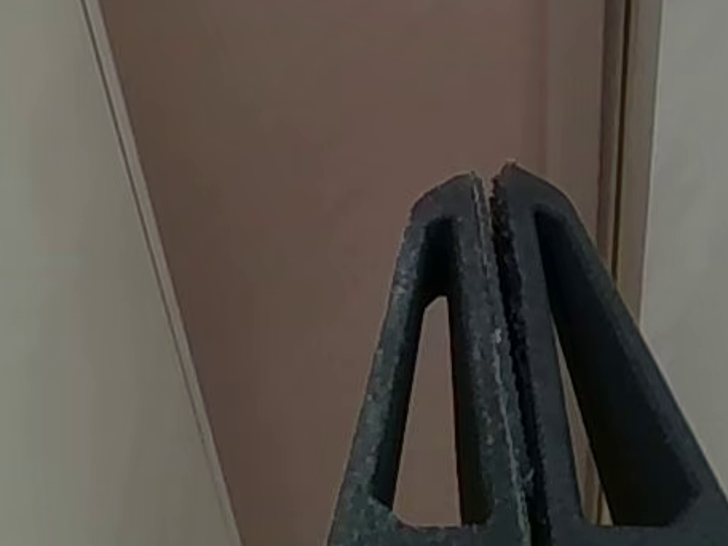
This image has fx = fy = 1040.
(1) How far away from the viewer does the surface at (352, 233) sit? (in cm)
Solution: 74.3 centimeters
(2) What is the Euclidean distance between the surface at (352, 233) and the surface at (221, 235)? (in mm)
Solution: 94 millimeters
